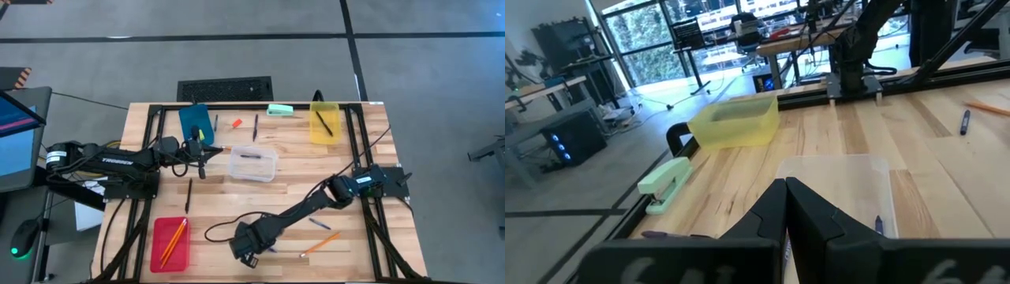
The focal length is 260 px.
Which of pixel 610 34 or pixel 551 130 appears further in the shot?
pixel 610 34

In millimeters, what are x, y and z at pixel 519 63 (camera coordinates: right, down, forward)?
(-3049, -1027, 3210)

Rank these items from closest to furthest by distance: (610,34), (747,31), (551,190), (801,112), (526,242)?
(801,112) < (526,242) < (551,190) < (747,31) < (610,34)

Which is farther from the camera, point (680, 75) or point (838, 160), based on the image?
point (680, 75)

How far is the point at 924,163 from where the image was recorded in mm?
369

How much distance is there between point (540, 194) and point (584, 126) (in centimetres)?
86.9

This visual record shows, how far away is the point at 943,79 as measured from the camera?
0.57 metres

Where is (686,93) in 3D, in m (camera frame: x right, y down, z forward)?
(-1.282, -0.884, 4.419)

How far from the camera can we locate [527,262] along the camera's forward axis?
162.7cm

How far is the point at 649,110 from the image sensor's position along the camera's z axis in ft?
13.55

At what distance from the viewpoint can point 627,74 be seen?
465.5 cm

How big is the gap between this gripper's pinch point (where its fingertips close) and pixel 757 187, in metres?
0.30

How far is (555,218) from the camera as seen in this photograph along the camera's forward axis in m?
2.00

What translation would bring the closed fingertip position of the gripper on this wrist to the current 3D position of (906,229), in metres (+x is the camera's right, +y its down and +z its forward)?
(0.151, 0.075, 0.169)

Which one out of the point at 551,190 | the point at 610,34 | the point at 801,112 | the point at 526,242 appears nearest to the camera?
the point at 801,112

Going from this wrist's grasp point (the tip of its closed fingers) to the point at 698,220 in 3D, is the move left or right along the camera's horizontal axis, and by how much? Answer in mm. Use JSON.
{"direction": "left", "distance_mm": 100}

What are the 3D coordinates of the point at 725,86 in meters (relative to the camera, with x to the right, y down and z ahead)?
(-0.559, -0.962, 4.230)

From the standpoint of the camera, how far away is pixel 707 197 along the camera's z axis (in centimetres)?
41.4

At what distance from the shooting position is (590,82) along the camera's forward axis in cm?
369.4

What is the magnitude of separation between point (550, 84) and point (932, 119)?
12.165ft

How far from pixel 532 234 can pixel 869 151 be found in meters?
2.49

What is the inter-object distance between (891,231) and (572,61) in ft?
15.27

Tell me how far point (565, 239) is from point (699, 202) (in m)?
1.93

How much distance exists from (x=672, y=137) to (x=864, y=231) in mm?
619

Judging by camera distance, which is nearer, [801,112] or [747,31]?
[801,112]

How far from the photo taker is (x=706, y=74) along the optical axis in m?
4.52

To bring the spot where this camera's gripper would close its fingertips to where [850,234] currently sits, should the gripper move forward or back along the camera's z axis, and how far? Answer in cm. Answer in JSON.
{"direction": "back", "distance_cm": 4.9}
